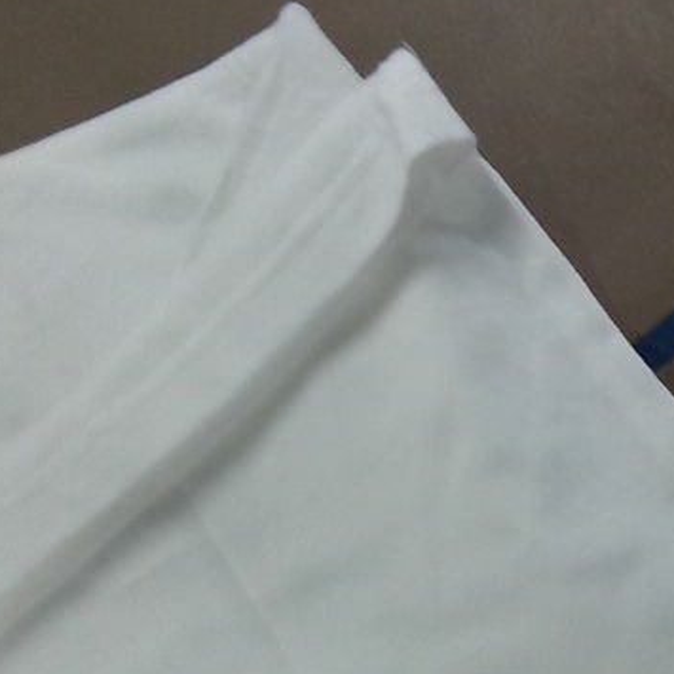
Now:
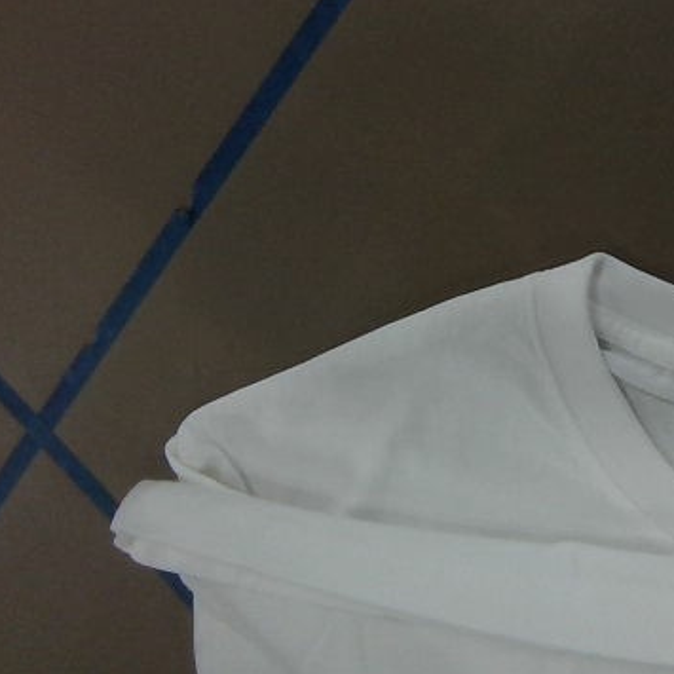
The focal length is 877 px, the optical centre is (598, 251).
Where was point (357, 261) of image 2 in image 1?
out of view
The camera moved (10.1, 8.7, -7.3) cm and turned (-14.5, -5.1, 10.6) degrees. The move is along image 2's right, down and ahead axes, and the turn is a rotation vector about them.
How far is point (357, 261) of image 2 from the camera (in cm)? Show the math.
Same point in image 1: out of view, so can't triangulate
Estimated depth ≈ 32.4 cm
